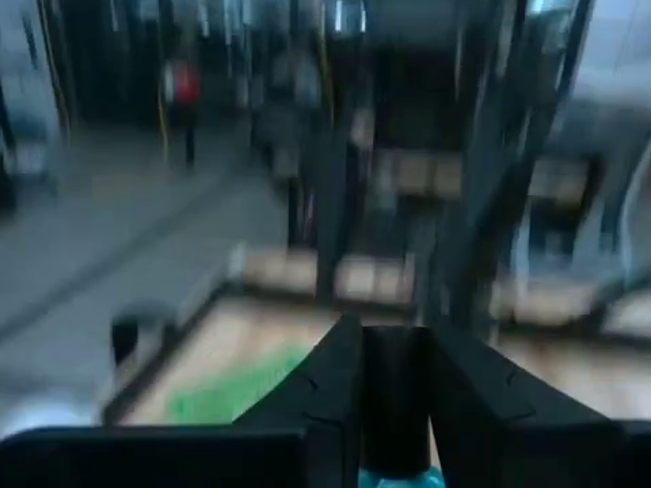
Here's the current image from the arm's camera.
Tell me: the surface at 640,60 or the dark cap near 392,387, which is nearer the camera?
The dark cap near 392,387
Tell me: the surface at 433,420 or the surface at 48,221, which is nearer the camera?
The surface at 433,420
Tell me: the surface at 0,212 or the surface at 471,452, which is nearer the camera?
The surface at 471,452
